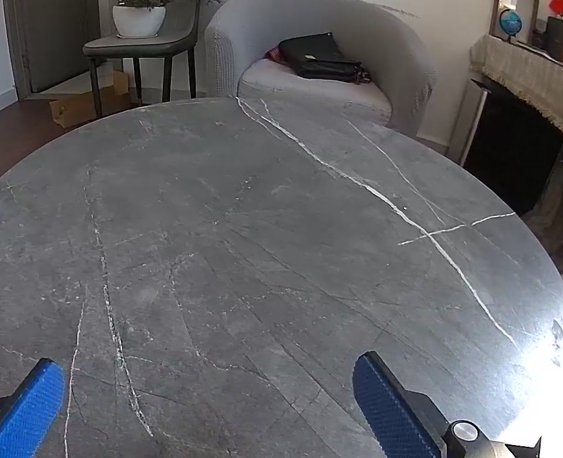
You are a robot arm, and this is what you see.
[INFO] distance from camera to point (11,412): 63 millimeters
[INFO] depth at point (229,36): 935 millimeters
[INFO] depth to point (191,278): 187 millimeters
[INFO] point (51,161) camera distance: 263 millimeters
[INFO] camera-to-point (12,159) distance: 1227 millimeters
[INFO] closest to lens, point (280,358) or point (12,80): point (280,358)
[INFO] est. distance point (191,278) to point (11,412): 127 millimeters
